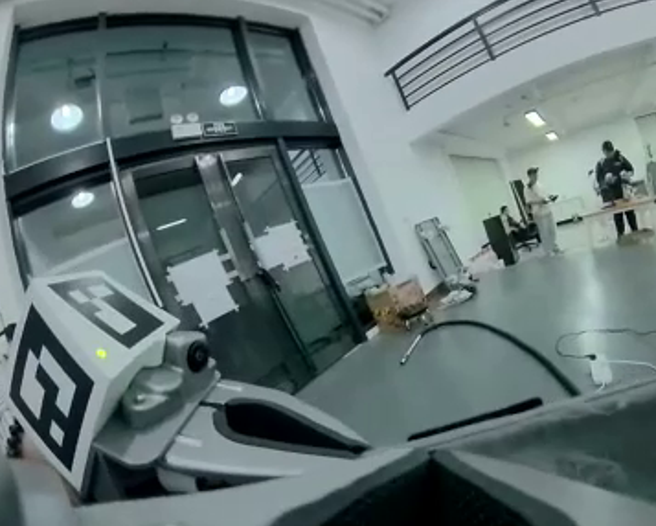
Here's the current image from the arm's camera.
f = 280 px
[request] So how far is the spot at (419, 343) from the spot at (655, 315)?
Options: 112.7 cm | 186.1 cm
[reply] 186.1 cm
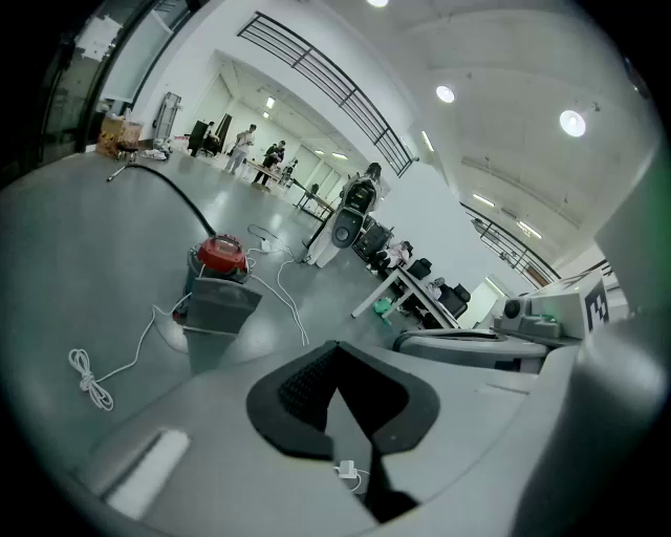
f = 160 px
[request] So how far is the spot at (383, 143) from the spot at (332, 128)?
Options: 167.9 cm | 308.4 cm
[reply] 167.9 cm
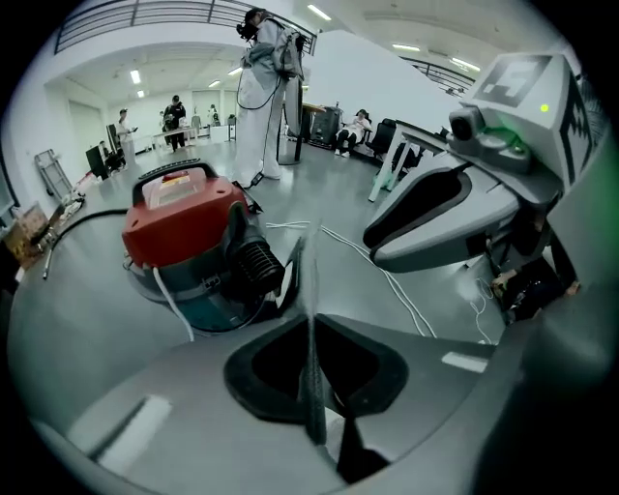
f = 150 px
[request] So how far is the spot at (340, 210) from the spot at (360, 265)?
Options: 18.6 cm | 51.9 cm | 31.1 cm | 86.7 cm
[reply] 51.9 cm
